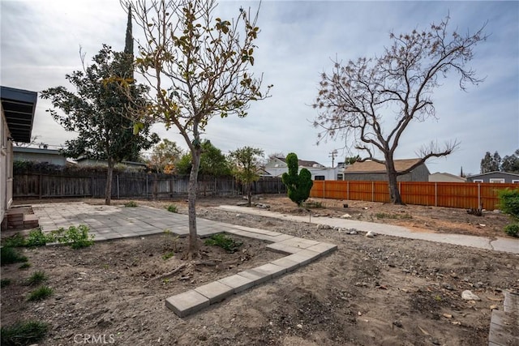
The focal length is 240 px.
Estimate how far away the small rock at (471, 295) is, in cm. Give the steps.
Edge pixels: (461, 296), (479, 297)
True size ~ 21.4 cm
Size in the image = sqrt((479 - 461)**2 + (297 - 296)**2) = 18 px
Depth = focal length * true size / size in the image = 240 * 21.4 / 18 = 285.3 cm
